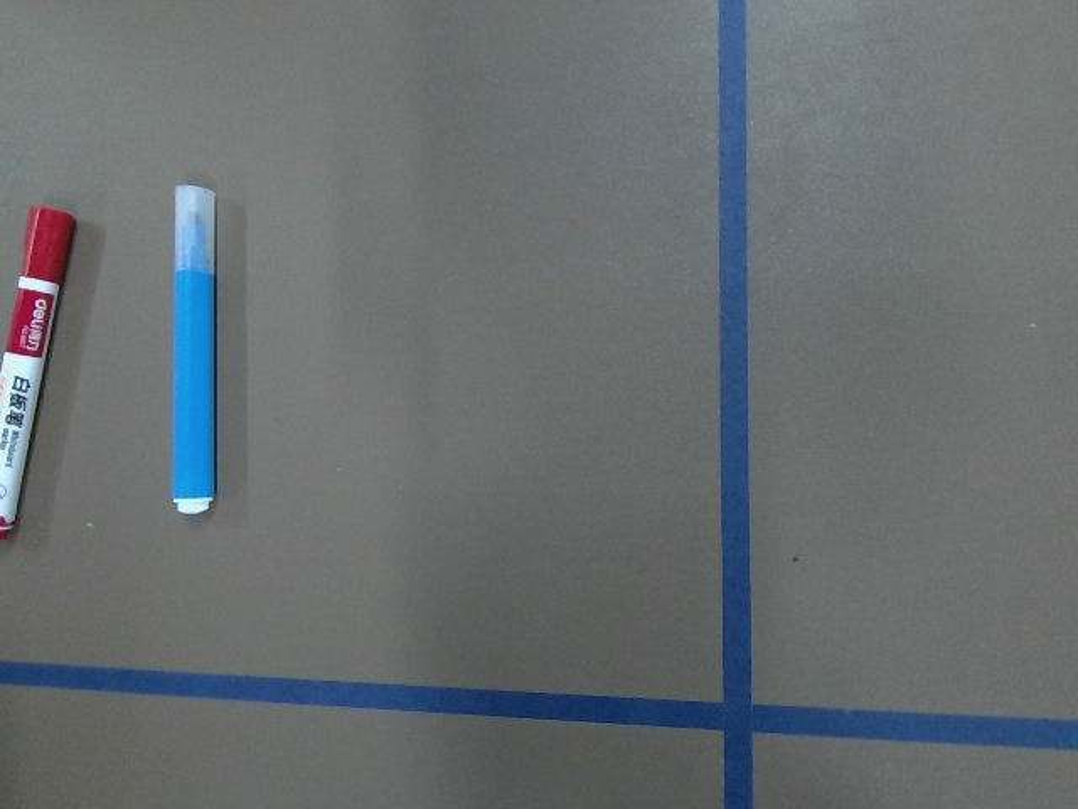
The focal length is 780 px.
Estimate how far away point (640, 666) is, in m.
0.289
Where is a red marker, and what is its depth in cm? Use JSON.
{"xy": [26, 363], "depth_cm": 33.2}
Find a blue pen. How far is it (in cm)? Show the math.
Location: (197, 354)
Endpoints: (194, 186), (194, 514)
Size in the image = 514 - 186 = 328 px
Physical size: about 13.5 cm
Distance from the camera = focal length * physical size / size in the image = 780 * 13.5 / 328 = 32.1 cm
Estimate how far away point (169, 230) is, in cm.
33.5
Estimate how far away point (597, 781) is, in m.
0.289
